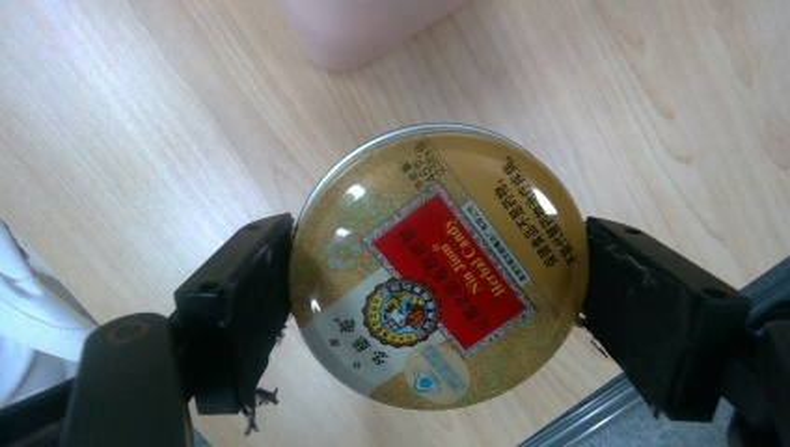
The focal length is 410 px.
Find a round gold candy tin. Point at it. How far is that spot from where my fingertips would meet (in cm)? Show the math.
Where the fingertips would meet: pixel (426, 246), depth ≈ 11.2 cm
Round gold candy tin: pixel (440, 261), depth ≈ 8.6 cm
Forward = object depth - fingertip depth = 8.6 - 11.2 = -2.6 cm
Right of the fingertips ≈ 0.1 cm
Down from the fingertips ≈ 0.2 cm
Straight-line distance = √(forward² + right² + down²) = √((-2.6)² + 0.1² + 0.2²) = 2.6 cm
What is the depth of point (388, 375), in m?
0.092
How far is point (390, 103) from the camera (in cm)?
22.6
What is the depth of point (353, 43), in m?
0.190
